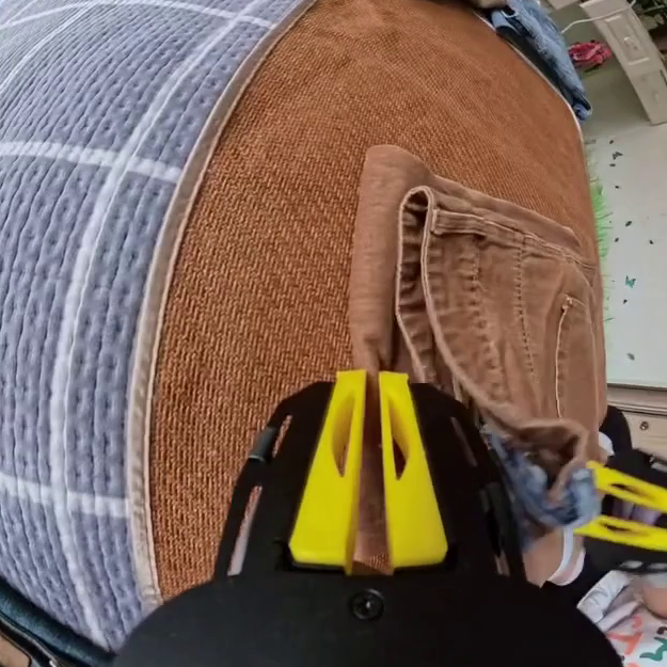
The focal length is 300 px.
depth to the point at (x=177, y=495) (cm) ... 30.5
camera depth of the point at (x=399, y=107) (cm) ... 51.9
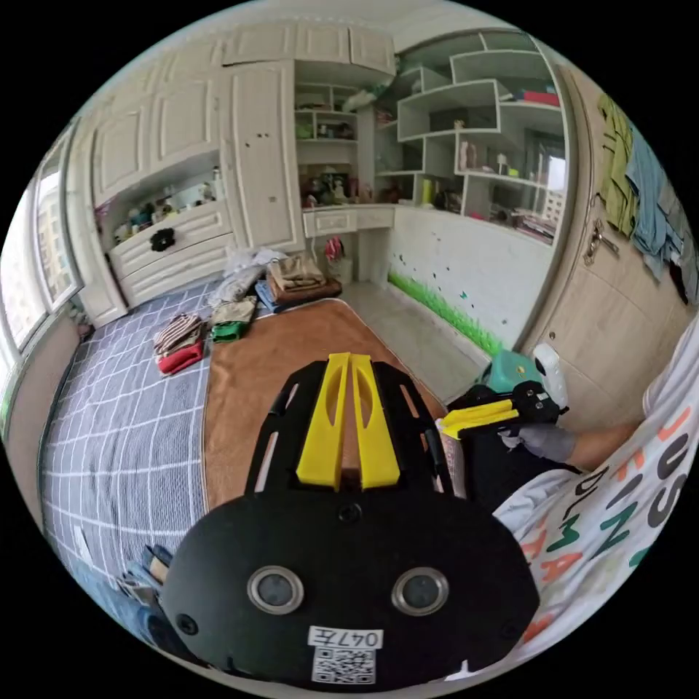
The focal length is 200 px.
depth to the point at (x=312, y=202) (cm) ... 298.9
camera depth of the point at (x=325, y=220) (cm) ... 284.6
